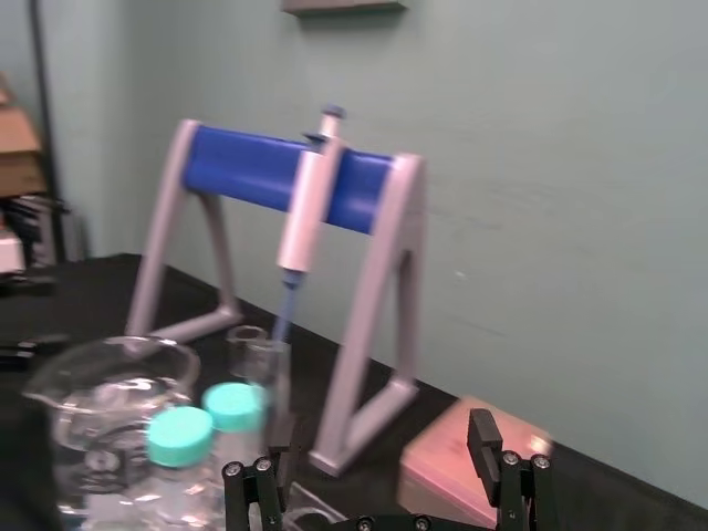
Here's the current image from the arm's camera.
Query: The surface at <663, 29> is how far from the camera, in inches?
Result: Approximately 21.7 in.
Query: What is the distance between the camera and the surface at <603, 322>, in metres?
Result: Around 0.662 m.
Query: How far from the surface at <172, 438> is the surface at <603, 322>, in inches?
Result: Approximately 25.3 in.
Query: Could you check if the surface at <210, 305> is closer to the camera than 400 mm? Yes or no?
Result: no
